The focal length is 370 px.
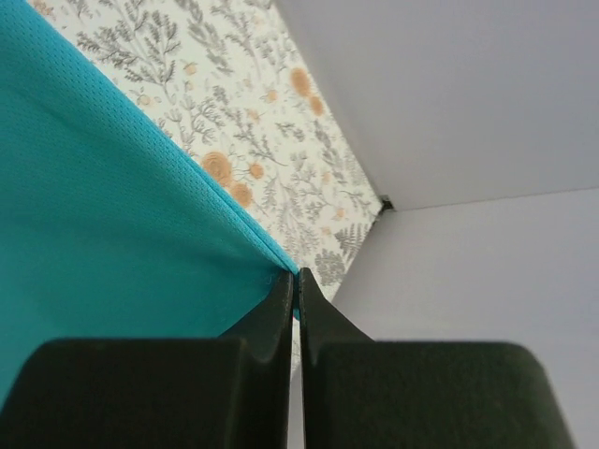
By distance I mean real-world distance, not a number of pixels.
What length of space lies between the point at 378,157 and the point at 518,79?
0.232 meters

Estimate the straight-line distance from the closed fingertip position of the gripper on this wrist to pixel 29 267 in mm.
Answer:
126

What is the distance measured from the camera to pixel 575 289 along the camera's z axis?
39.9 centimetres

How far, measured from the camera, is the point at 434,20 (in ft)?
1.458

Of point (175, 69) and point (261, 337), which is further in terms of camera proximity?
point (175, 69)

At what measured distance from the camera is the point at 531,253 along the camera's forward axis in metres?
0.464

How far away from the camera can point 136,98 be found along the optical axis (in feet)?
1.100

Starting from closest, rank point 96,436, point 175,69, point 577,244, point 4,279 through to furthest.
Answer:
point 96,436
point 4,279
point 175,69
point 577,244

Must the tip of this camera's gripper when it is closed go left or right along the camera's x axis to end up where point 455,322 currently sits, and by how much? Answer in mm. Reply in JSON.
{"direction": "right", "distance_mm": 190}

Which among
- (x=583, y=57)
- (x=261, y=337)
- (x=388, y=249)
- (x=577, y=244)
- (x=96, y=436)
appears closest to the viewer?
(x=96, y=436)

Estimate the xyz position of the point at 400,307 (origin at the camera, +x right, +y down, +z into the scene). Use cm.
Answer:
(13.7, 10.8, 50.3)

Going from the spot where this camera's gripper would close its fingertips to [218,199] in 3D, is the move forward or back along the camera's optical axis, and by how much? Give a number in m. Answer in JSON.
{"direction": "back", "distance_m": 0.023}

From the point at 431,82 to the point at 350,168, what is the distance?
0.167 metres

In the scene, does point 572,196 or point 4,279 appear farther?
point 572,196

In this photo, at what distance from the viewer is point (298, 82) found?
0.507 metres

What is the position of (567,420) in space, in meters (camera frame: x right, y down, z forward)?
(0.230, 0.165, 0.313)

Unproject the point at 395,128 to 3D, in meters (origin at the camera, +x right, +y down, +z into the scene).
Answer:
(0.149, -0.156, 0.571)

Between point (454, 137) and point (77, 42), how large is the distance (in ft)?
1.552

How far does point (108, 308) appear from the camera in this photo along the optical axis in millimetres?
181

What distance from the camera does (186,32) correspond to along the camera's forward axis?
0.381 m

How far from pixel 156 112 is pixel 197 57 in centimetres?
8.5

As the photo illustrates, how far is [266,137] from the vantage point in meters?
0.452

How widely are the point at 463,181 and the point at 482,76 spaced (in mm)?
168

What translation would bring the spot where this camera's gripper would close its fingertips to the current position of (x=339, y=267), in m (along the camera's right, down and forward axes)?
(0.059, 0.038, 0.390)

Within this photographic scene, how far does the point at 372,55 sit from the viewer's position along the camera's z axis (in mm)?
509

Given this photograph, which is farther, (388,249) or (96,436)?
(388,249)

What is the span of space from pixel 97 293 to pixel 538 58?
1.649ft
